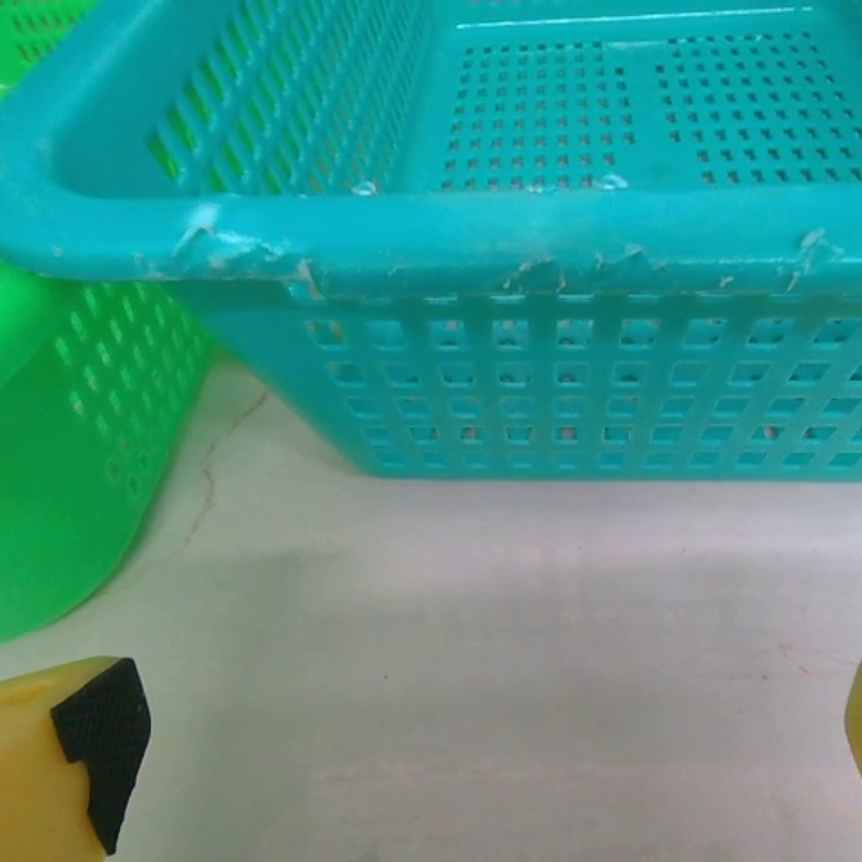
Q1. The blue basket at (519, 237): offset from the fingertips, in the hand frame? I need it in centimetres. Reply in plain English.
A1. Relative to the gripper's fingertips, the blue basket is positioned 0.3 cm to the right, 5.6 cm up and 1.5 cm forward.

